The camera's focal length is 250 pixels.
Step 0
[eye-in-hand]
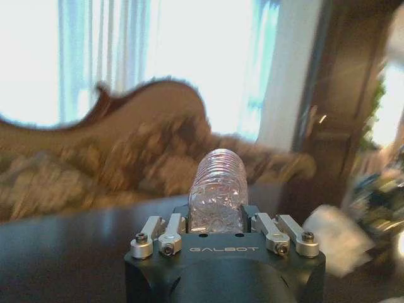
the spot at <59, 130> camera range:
1.4 metres
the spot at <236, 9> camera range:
2.6 metres
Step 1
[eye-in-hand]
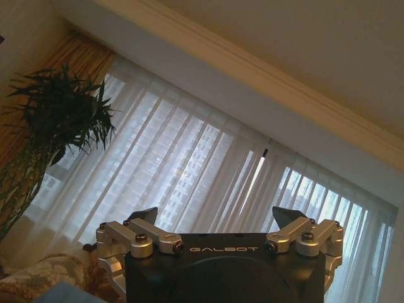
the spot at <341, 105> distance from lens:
2.0 metres
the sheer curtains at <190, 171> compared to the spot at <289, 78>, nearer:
the spot at <289, 78>
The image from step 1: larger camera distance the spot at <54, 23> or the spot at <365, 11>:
the spot at <54, 23>
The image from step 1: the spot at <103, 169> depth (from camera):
2.5 metres
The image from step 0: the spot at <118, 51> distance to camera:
2.0 metres
